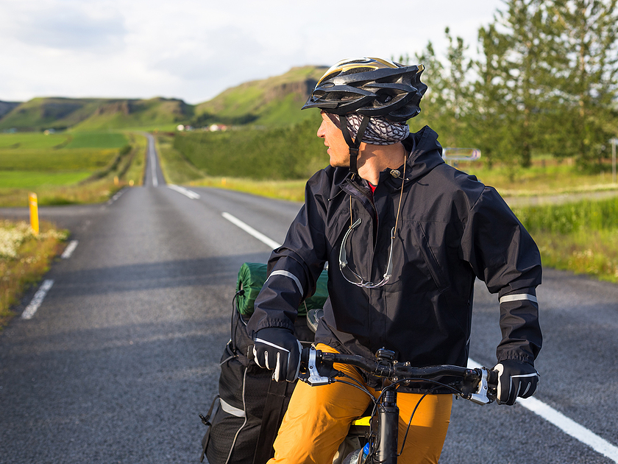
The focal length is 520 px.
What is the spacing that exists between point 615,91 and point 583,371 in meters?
44.2

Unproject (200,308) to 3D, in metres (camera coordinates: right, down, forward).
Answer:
(-1.36, 0.96, 6.51)

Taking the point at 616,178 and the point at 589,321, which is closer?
the point at 589,321

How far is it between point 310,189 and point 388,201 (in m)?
0.36

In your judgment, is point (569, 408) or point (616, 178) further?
point (616, 178)

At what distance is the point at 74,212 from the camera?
65.3 feet

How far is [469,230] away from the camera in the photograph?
1.94 meters

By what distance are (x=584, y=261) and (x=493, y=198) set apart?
7406mm

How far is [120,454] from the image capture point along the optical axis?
127 inches

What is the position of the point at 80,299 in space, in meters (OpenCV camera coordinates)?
(-3.13, 0.92, 7.08)

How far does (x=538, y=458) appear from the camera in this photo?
10.2 feet

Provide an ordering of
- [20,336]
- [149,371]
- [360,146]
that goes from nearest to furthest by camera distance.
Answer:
[360,146], [149,371], [20,336]

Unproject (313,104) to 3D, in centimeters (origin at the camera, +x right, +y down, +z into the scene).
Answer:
(2, -52, 212)

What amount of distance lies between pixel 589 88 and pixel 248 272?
46.5m

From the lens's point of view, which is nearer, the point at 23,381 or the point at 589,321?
the point at 23,381

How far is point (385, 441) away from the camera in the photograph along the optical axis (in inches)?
67.9

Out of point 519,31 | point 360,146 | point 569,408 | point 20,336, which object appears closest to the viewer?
point 360,146

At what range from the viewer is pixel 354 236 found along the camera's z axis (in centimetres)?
207

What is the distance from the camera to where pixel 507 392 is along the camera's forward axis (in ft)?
5.69

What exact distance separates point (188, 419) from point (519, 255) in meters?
2.69

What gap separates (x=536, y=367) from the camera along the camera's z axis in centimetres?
441

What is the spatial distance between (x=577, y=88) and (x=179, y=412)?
45.5 meters

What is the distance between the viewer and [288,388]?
2276mm
